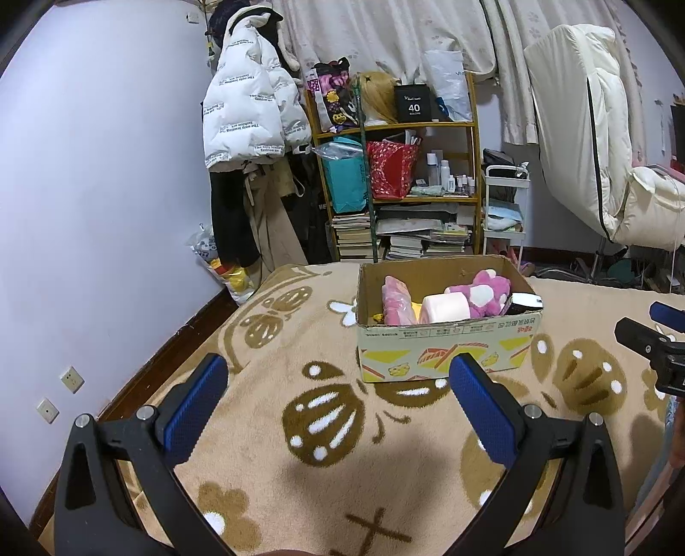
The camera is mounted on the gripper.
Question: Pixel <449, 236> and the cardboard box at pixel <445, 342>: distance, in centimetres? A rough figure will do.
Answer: Approximately 93cm.

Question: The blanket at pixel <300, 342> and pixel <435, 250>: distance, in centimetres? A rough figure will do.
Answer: Approximately 94cm.

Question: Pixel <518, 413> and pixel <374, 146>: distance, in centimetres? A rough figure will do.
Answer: Approximately 109cm.

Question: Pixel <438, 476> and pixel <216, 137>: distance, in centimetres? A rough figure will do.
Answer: Approximately 102cm.

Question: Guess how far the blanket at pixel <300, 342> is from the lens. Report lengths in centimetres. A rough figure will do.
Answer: I'd say 43cm.

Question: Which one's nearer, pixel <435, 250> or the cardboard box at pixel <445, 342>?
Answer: Pretty sure it's the cardboard box at pixel <445, 342>.

